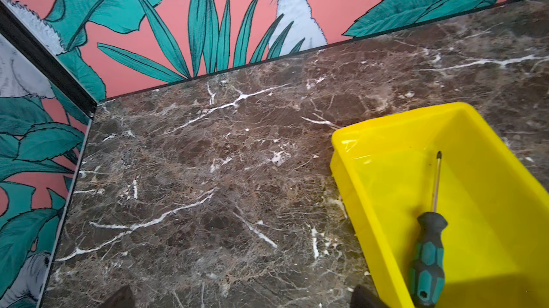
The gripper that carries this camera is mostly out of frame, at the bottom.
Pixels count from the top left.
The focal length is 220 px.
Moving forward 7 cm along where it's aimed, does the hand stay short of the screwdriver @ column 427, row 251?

Yep.

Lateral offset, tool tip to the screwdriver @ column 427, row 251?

22.0 cm right.

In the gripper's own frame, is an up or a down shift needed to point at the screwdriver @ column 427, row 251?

Down.

